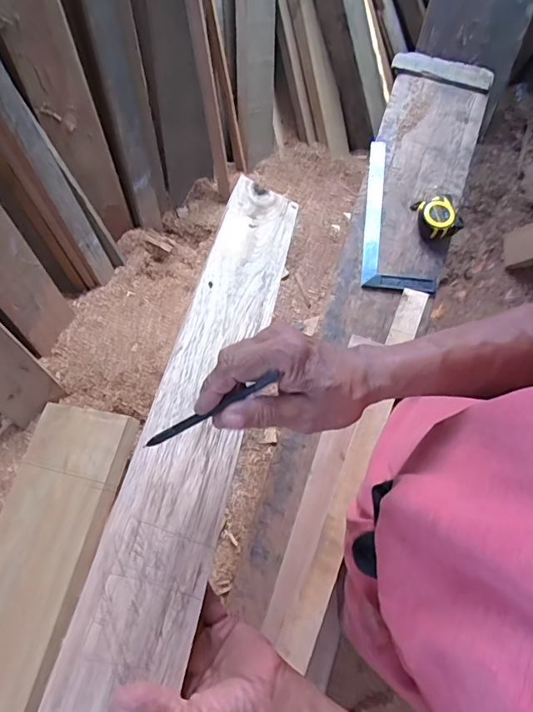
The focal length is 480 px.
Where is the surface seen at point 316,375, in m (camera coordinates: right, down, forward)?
(0.036, 0.014, 0.350)

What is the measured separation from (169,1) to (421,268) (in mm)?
789

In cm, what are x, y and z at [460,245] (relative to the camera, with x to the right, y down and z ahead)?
(56.7, -32.3, 141.5)

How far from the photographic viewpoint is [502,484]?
30.4 centimetres

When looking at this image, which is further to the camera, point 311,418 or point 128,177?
point 128,177

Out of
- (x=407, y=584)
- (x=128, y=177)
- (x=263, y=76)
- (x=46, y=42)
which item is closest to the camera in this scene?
(x=407, y=584)

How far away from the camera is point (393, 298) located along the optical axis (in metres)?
0.854

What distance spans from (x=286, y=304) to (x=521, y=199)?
0.845 metres

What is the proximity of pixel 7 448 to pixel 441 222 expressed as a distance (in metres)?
0.896

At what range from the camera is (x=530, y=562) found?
24.8cm

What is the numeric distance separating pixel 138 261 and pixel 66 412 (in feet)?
1.392

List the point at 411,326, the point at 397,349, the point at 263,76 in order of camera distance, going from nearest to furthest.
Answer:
the point at 397,349 < the point at 411,326 < the point at 263,76

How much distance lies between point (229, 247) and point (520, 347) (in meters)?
0.334

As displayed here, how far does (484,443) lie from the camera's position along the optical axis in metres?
0.354

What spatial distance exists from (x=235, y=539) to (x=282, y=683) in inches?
19.56

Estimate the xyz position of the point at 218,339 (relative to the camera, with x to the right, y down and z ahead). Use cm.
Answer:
(-5.1, -1.7, 51.3)

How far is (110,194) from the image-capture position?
1.055 meters

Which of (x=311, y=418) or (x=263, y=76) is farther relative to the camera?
(x=263, y=76)

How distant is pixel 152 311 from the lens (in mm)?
1063

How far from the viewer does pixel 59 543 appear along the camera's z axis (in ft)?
2.686

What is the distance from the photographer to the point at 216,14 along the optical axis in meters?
1.059

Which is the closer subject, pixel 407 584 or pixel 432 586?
pixel 432 586

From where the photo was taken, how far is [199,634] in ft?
1.352
